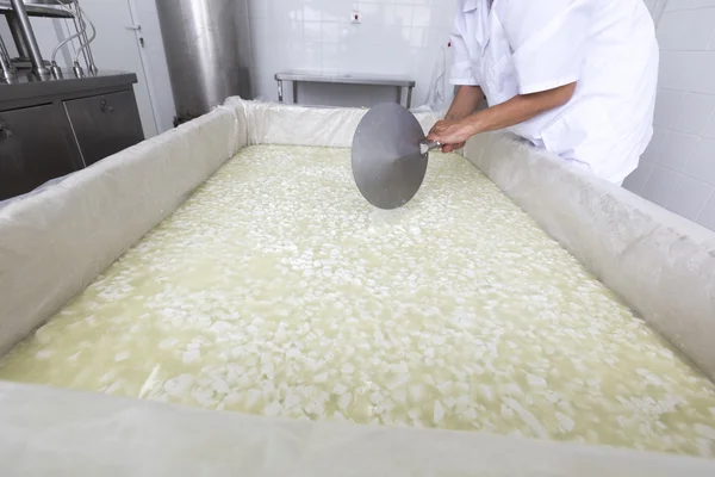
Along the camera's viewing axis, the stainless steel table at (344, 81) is 318.9 cm out.
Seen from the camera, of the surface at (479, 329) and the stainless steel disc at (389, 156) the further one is the stainless steel disc at (389, 156).
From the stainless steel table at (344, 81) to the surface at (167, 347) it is 281.6 cm.
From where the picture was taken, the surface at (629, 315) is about 89.7 cm away.
